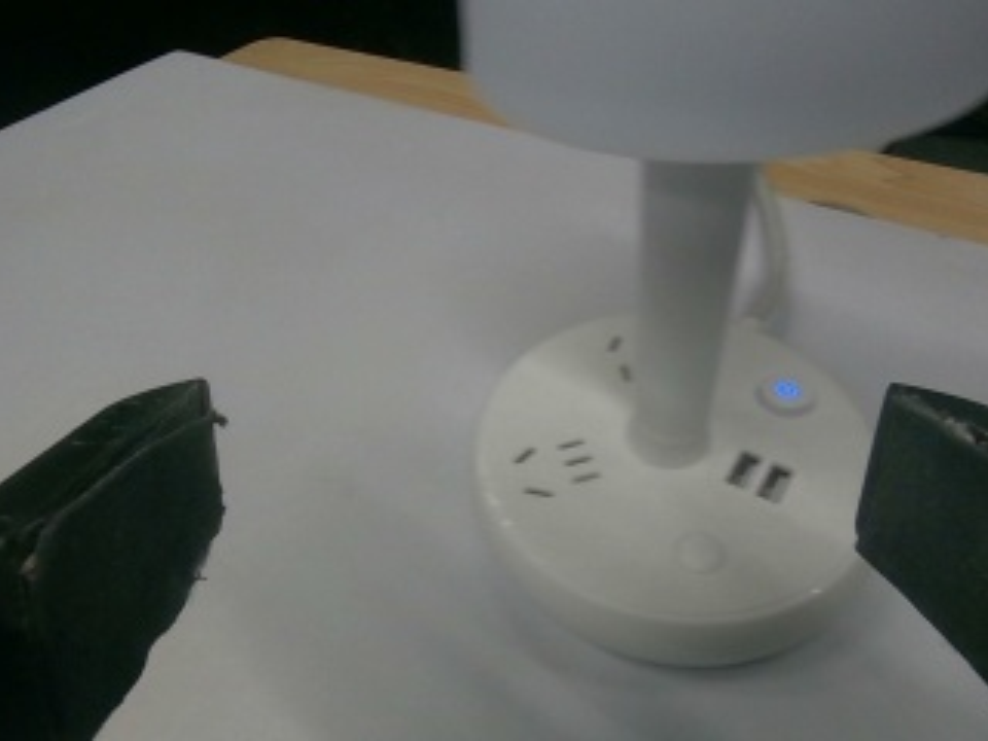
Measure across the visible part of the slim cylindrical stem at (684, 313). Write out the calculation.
True size ≈ 2.0 cm
Endpoints: (640, 311), (729, 315)
Size in the image = √((729 - 640)² + (315 - 311)²) = 89 px
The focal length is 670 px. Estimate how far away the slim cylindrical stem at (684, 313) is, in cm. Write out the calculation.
Distance = focal length × true size / size in the image = 670 × 2.0 / 89 = 15.1 cm
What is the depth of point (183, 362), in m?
0.29
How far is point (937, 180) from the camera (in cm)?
35.6
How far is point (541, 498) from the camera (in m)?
0.19
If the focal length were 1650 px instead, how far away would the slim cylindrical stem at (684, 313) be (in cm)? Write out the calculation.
Distance = focal length × true size / size in the image = 1650 × 2.0 / 89 = 37.1 cm
